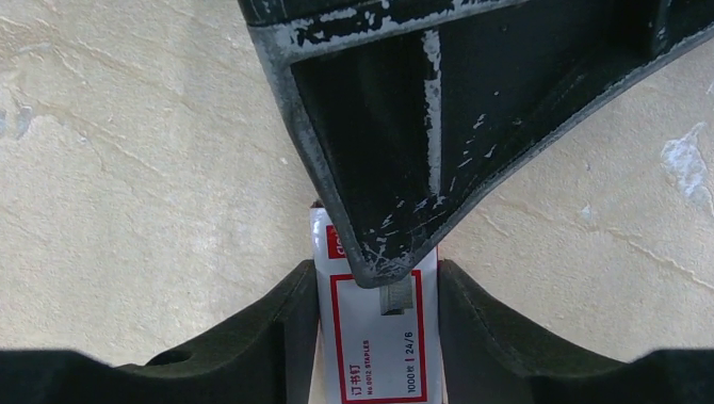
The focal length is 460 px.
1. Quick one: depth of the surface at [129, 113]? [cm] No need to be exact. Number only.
15
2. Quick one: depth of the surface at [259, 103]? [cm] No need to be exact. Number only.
15
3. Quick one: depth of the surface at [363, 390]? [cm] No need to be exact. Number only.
14
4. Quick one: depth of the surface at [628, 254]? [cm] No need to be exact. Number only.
15
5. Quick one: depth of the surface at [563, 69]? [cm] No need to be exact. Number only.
8
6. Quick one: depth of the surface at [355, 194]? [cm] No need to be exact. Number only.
9
